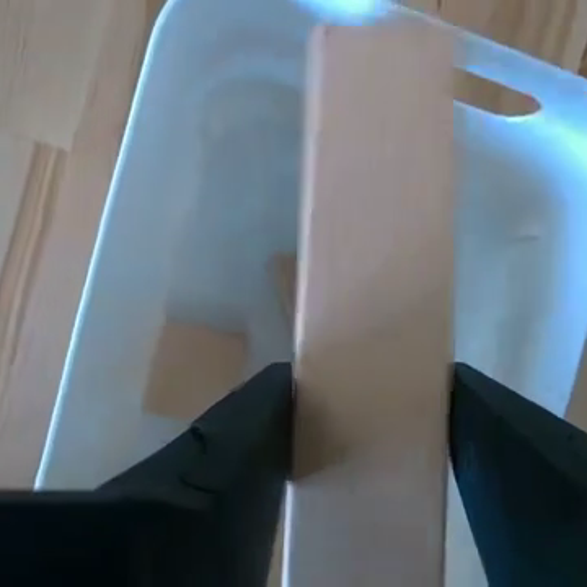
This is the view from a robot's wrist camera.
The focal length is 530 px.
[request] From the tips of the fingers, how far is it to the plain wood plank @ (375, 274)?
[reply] 2.7 cm.
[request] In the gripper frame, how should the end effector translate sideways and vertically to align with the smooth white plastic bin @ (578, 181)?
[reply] Right by 7.1 cm and up by 3.3 cm.
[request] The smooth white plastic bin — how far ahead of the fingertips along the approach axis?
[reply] 7.7 cm.
